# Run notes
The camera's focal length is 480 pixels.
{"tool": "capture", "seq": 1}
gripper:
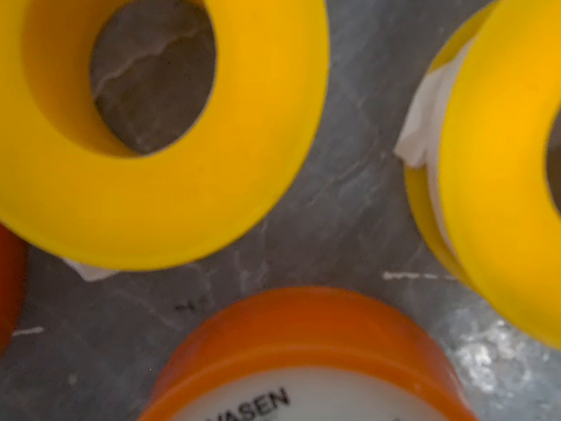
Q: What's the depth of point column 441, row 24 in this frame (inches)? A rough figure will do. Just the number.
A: 4
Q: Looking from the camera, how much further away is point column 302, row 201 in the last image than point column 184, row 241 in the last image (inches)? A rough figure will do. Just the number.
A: 1
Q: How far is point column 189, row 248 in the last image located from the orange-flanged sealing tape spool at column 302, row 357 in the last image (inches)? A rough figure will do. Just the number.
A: 1
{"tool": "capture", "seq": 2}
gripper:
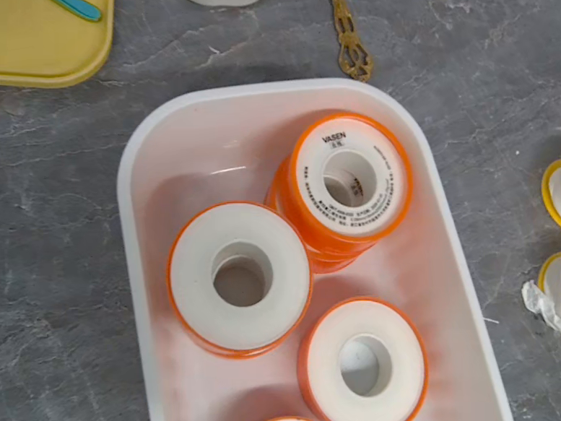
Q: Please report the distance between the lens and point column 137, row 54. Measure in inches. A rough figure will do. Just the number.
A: 13
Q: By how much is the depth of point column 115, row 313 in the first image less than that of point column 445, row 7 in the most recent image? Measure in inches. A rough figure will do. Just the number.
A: 11
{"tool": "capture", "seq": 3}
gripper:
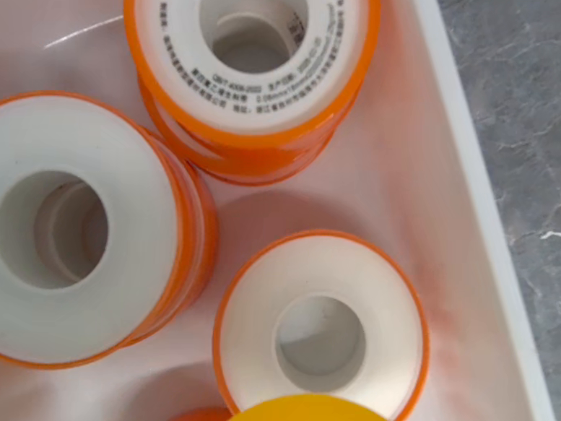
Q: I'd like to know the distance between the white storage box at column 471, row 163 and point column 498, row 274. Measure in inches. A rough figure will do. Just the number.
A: 1
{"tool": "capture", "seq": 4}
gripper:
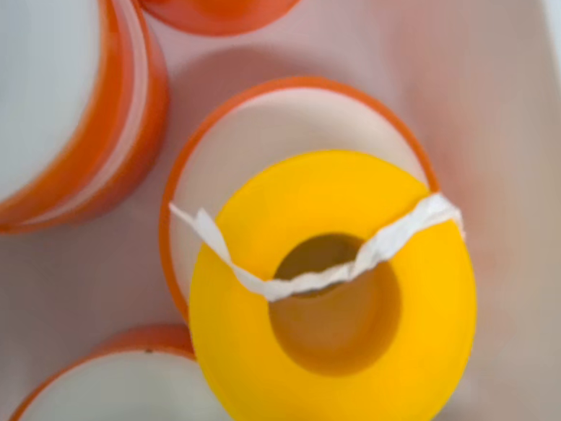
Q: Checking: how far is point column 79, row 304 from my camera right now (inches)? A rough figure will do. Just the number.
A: 6
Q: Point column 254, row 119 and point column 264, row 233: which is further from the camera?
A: point column 254, row 119
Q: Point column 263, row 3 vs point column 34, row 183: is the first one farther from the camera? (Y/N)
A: Y
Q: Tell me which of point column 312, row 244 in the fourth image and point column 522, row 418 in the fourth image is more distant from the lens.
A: point column 522, row 418 in the fourth image
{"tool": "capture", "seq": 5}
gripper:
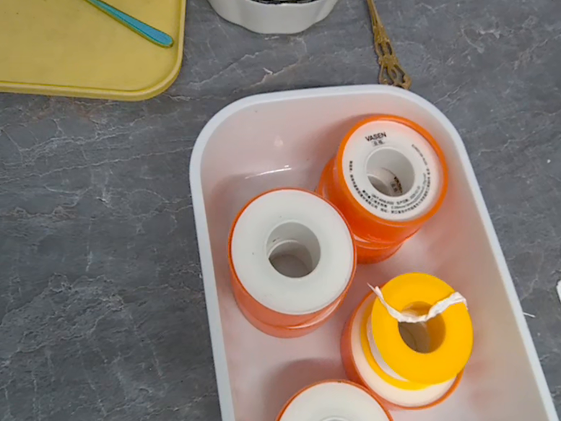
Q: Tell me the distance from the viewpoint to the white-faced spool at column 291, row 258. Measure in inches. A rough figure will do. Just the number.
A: 11
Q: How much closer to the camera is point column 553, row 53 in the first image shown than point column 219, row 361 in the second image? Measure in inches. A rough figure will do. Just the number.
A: 8
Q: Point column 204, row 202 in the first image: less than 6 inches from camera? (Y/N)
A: Y
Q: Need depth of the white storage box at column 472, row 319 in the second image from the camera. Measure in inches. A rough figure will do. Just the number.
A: 9
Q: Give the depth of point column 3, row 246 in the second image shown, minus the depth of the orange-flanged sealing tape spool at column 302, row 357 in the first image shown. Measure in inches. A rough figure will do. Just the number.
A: 8
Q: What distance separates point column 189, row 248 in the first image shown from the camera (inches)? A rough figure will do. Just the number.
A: 3
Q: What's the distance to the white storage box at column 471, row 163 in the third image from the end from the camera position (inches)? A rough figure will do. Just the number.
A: 5
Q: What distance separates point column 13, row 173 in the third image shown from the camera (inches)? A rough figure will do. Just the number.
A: 5
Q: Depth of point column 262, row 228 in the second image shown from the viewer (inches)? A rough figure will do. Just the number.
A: 10
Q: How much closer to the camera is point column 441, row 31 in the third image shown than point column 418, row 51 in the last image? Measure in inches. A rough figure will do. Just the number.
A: 11
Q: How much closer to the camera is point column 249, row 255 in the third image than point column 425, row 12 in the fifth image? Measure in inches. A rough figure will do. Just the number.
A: 9
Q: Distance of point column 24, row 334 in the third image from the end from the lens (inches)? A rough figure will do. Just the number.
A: 5
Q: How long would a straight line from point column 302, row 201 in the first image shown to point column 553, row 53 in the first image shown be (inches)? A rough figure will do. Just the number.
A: 2
